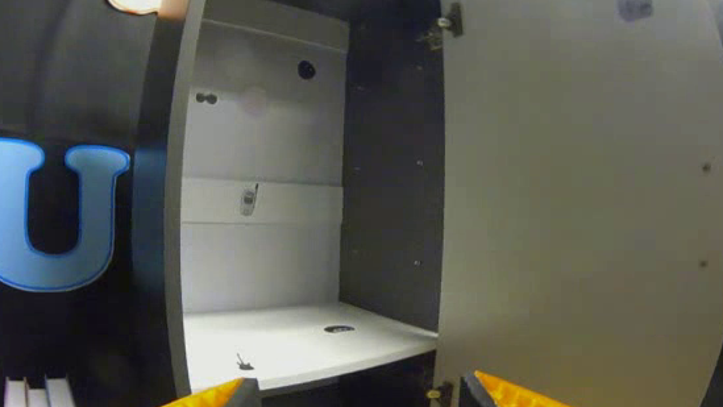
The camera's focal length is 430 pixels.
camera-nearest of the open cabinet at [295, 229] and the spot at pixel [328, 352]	The spot at pixel [328, 352]
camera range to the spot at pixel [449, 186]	22.0 inches
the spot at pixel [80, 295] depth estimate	24.8 inches
